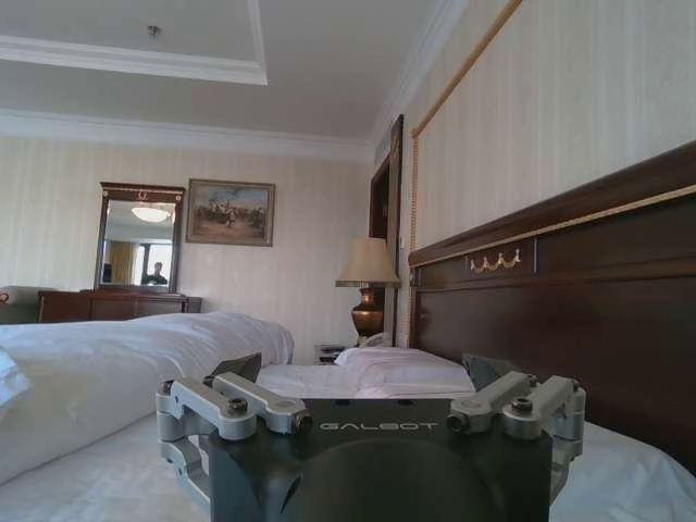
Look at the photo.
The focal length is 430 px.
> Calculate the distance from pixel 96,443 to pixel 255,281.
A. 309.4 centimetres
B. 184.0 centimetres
A
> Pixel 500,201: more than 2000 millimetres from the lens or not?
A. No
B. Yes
A
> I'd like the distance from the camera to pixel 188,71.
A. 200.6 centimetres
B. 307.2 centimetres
B
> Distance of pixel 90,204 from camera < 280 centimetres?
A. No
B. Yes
A
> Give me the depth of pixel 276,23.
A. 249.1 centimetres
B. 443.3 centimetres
A
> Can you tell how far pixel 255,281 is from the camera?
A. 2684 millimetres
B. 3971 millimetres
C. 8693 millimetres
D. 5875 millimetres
B
